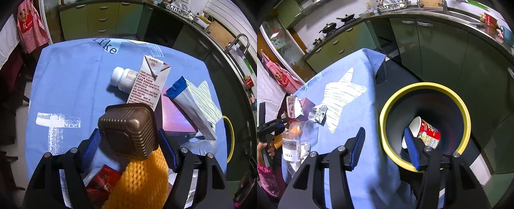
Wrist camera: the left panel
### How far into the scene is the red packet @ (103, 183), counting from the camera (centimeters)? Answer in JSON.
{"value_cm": 8.7}

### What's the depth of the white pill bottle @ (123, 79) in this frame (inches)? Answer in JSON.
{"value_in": 6.7}

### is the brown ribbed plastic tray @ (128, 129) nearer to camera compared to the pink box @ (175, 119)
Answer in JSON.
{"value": true}

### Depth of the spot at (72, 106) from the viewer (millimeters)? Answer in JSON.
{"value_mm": 178}

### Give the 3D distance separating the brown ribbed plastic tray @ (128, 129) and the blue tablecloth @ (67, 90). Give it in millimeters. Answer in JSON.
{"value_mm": 178}

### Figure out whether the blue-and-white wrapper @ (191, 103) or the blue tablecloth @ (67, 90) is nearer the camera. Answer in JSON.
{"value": "blue-and-white wrapper"}

